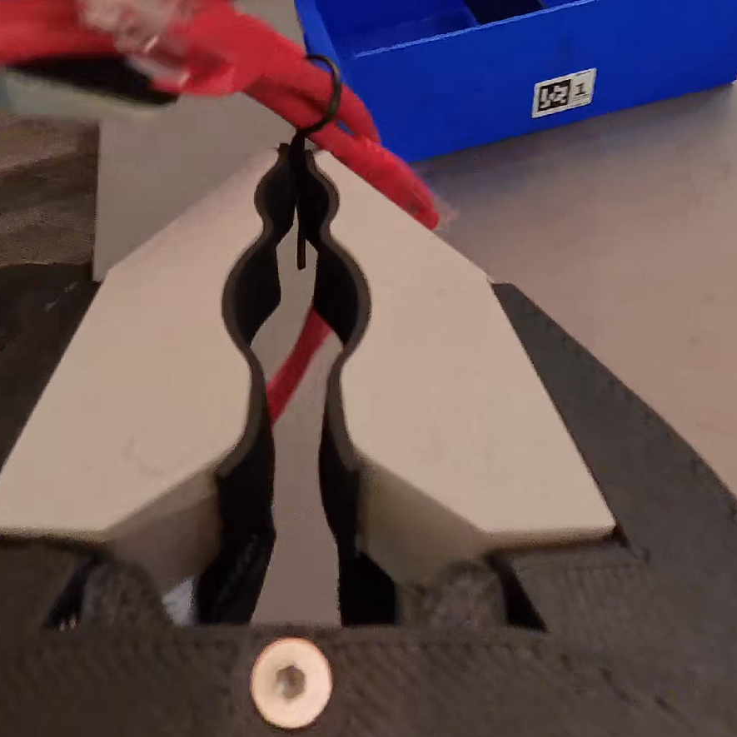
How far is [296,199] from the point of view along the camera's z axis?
0.13m

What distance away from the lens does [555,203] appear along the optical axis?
0.42 m

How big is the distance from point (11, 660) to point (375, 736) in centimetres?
2.7

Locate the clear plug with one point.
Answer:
[132,17]

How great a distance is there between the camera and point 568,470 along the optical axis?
3.00 inches

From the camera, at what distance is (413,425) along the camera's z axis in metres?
0.08

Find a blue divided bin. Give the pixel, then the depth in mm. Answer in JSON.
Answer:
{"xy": [540, 61], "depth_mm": 401}

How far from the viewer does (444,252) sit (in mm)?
101

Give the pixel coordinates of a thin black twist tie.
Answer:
[327, 91]

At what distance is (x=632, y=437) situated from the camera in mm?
80

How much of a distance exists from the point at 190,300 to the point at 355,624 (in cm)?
24.6

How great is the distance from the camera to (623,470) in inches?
3.03

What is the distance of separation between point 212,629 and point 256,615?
0.27 meters

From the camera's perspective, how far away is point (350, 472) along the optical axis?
75 millimetres

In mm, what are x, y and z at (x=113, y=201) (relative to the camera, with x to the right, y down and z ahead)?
(-191, -126, 469)

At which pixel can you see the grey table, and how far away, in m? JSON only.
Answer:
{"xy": [713, 372], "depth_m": 0.353}

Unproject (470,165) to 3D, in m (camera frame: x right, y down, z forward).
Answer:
(0.069, -0.143, 0.450)
